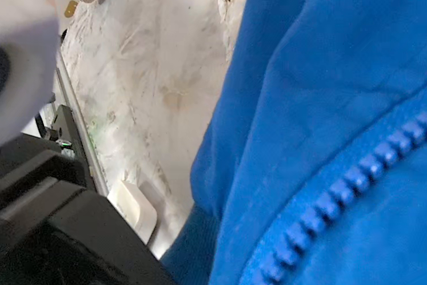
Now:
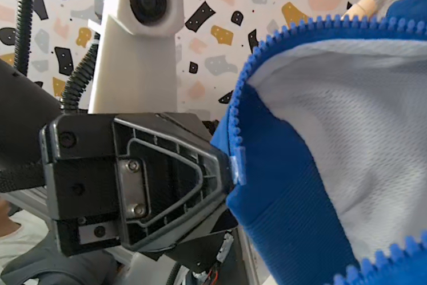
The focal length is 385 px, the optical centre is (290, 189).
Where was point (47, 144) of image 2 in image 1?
moved
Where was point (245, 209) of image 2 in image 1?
moved
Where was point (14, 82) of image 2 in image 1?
moved
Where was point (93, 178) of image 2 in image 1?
moved
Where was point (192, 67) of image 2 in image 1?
out of view
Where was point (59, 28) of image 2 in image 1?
out of view
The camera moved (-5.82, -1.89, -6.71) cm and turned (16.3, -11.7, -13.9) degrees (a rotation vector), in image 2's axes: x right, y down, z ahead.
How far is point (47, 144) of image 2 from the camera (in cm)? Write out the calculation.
Same point in image 1: it moved, so can't triangulate
Depth ≈ 18.9 cm
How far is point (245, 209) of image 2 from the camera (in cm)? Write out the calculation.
Same point in image 1: it moved, so can't triangulate
Depth ≈ 14.0 cm
